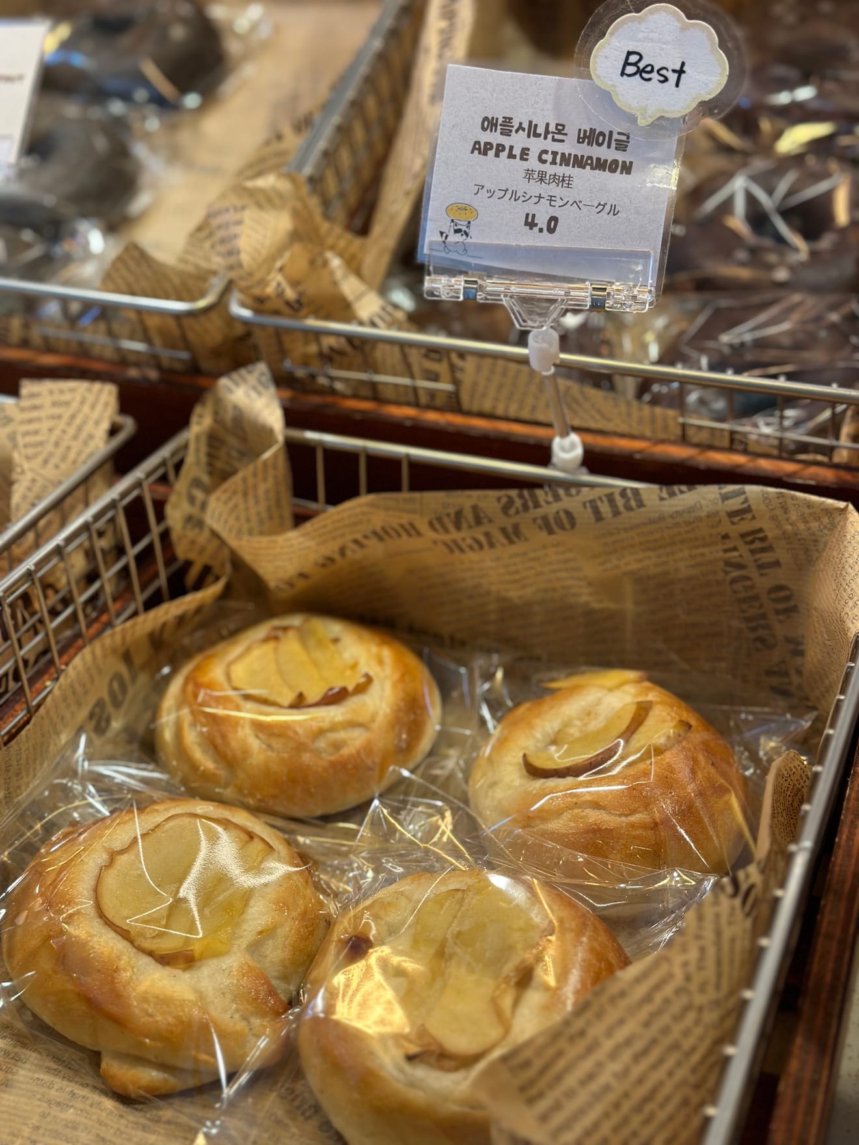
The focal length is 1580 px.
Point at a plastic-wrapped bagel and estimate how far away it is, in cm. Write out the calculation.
Location: (298, 715)
Edge pixels: (156, 734), (440, 700)
Size in the image = sqrt((440 - 156)**2 + (734 - 700)**2) = 286 px
True size ~ 11.2 cm
Depth = focal length * true size / size in the image = 1580 * 11.2 / 286 = 61.9 cm
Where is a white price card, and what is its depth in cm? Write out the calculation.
Location: (546, 182)
Edge pixels: (436, 152), (670, 215)
Size in the image = sqrt((670 - 436)**2 + (215 - 152)**2) = 242 px
True size ~ 8.5 cm
Depth = focal length * true size / size in the image = 1580 * 8.5 / 242 = 55.5 cm
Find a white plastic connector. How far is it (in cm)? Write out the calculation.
Location: (563, 431)
Edge pixels: (539, 330), (572, 472)
Size in the image = sqrt((572 - 539)**2 + (472 - 330)**2) = 146 px
True size ~ 5.6 cm
Depth = focal length * true size / size in the image = 1580 * 5.6 / 146 = 60.6 cm
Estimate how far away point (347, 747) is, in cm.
61.0
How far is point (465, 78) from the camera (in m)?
0.558
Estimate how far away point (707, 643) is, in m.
0.646
